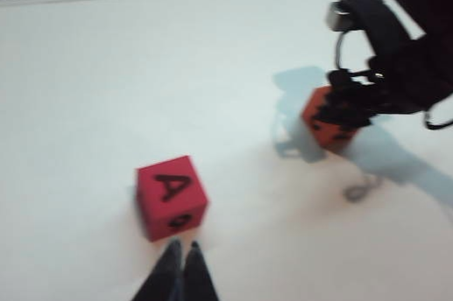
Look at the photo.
Need to know: does aligning with the red block @ (170, 192) require a leftward move of the jaws?
Options: Yes | No
Yes
